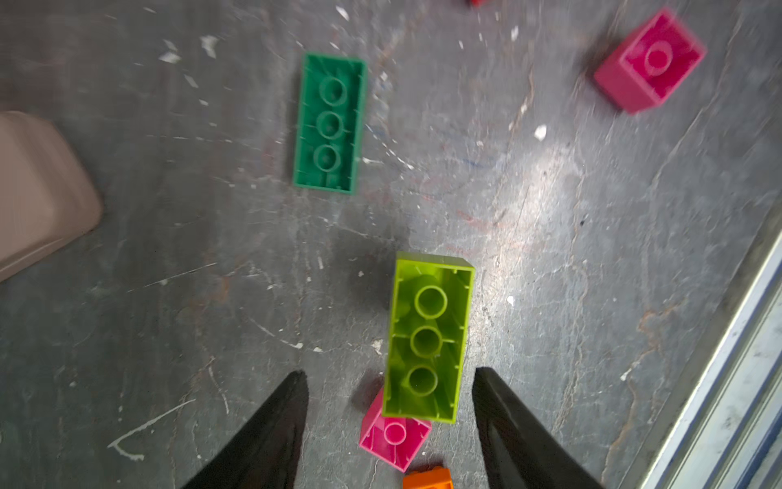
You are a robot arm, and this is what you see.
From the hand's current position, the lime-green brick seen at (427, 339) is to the right.
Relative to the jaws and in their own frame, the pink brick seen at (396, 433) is 0.4 centimetres right, 8.2 centimetres down and 3.1 centimetres forward.
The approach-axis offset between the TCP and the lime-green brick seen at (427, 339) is 2.3 centimetres.
